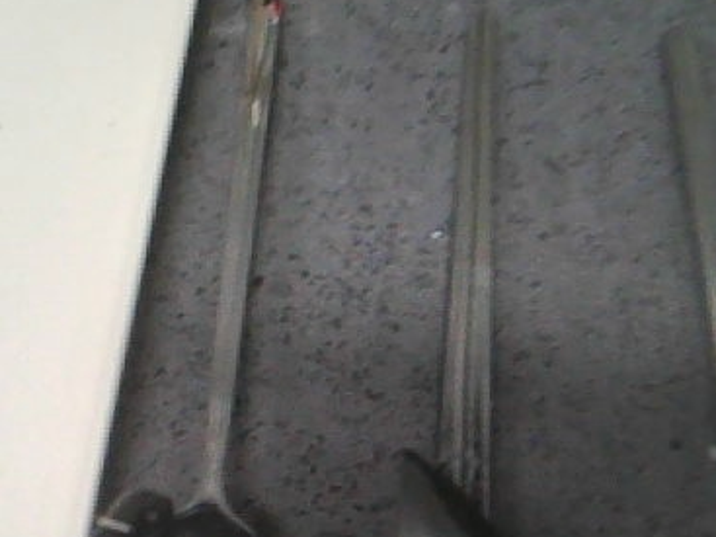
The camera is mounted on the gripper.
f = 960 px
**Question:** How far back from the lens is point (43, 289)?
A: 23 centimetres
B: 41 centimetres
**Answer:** A: 23 centimetres

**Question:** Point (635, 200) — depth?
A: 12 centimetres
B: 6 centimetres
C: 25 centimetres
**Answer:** C: 25 centimetres

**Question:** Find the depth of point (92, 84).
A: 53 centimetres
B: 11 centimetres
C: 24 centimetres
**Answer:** C: 24 centimetres

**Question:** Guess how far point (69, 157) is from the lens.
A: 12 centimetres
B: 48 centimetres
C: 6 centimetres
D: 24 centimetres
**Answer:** D: 24 centimetres

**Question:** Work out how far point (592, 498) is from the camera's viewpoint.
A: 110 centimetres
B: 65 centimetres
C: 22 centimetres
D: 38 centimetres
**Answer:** C: 22 centimetres

